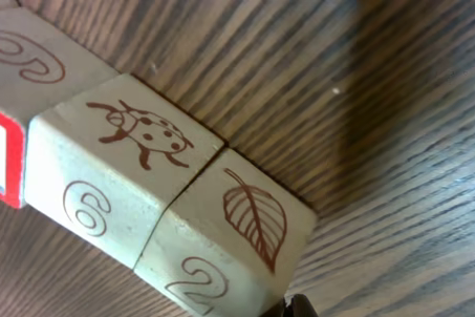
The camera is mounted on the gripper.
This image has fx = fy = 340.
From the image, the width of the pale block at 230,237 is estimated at 1.2in.
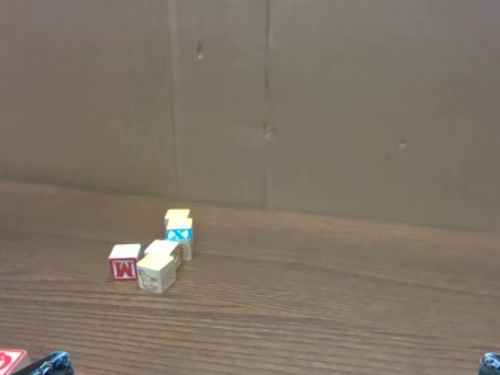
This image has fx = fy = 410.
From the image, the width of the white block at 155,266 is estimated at 1.5in.
